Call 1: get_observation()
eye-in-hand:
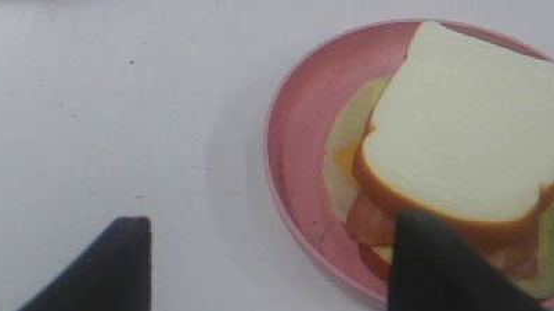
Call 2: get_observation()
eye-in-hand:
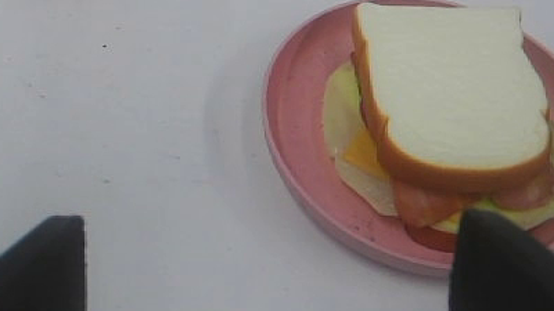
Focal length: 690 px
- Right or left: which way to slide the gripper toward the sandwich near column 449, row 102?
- Right.
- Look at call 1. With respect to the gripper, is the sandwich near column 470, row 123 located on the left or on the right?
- Right.
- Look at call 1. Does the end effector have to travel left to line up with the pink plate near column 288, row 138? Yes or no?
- No.
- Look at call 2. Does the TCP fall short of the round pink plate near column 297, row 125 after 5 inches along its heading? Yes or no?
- Yes.
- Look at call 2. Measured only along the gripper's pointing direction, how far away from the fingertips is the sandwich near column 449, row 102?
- 10.4 inches.
